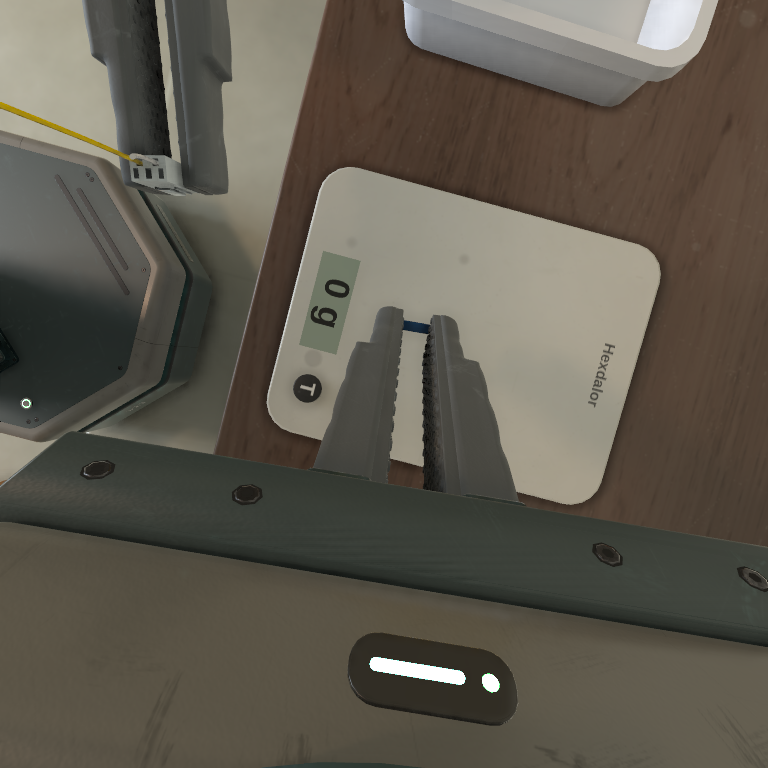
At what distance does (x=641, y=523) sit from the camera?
308 millimetres

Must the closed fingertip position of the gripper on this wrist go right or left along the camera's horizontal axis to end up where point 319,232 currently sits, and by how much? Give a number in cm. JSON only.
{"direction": "left", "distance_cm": 5.3}

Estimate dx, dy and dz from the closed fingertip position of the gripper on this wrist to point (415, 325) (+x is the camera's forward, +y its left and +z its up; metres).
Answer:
(-0.004, -0.001, 0.004)

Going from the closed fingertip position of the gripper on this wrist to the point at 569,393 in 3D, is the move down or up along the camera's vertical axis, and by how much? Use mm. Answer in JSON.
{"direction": "down", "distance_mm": 28}

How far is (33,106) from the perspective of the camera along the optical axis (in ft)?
3.508

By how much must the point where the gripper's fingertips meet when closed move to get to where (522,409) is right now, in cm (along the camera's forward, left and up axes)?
(7.9, -7.4, -3.8)

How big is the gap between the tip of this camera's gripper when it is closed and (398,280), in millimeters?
86

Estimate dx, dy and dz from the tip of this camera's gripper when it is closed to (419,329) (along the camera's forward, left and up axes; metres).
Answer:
(-0.004, -0.002, 0.003)

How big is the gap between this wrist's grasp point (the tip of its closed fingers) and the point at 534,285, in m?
0.117

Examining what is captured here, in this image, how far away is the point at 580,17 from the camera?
0.952 ft

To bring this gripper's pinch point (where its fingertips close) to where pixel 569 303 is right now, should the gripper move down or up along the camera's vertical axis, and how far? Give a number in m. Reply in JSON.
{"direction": "up", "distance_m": 0.028}

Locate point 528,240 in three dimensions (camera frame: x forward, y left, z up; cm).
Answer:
(28.1, -8.9, 8.9)

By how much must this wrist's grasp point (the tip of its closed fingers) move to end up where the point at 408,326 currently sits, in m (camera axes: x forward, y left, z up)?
(-0.004, 0.003, 0.004)

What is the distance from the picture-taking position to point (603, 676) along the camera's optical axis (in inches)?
2.13

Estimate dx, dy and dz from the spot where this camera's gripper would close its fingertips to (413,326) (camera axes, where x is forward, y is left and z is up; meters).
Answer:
(-0.004, 0.000, 0.004)

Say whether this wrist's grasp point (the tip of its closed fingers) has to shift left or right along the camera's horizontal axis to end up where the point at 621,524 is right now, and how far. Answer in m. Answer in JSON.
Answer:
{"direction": "right", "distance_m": 0.028}

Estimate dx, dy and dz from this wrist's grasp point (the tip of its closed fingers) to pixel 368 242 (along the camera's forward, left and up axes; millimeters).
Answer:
(74, 23, 66)
